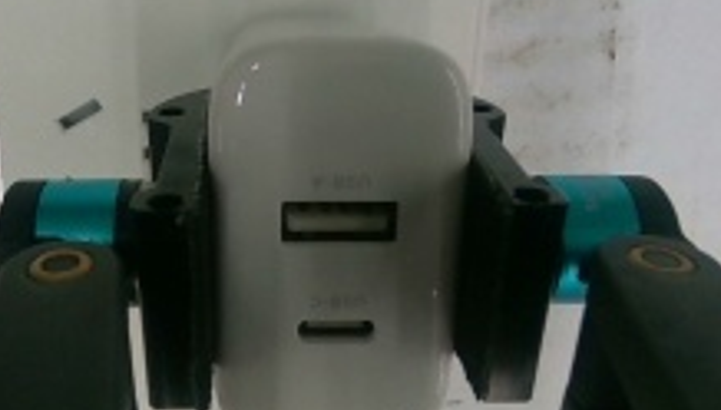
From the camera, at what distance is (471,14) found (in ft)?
0.414

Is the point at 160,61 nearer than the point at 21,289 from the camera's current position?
No

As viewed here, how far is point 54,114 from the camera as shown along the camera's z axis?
114 mm

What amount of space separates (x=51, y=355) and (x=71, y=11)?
0.070 metres

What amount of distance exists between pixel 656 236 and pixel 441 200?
0.024 m

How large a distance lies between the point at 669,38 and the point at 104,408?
0.155 meters

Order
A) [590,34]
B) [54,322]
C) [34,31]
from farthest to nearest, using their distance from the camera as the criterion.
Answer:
[590,34] > [34,31] > [54,322]

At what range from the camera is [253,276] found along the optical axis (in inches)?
3.64

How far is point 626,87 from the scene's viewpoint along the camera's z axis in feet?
0.563

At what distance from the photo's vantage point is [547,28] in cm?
16.3

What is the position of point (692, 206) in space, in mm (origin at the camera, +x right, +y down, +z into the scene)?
(79, 0, 186)

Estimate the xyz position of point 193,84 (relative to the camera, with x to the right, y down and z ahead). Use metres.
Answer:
(-0.028, -0.020, 0.118)

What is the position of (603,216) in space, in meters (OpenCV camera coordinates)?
(0.027, 0.001, 0.087)

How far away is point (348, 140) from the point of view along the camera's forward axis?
0.089m

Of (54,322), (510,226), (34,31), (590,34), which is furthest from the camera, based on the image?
(590,34)

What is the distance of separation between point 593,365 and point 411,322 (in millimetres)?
25

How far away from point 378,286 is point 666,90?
11.1cm

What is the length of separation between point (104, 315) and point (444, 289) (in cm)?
4.7

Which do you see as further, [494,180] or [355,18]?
[355,18]

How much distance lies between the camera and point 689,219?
187mm

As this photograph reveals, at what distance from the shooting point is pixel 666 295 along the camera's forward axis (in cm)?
7.3

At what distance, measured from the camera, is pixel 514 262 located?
0.084 meters

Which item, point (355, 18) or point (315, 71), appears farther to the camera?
point (355, 18)
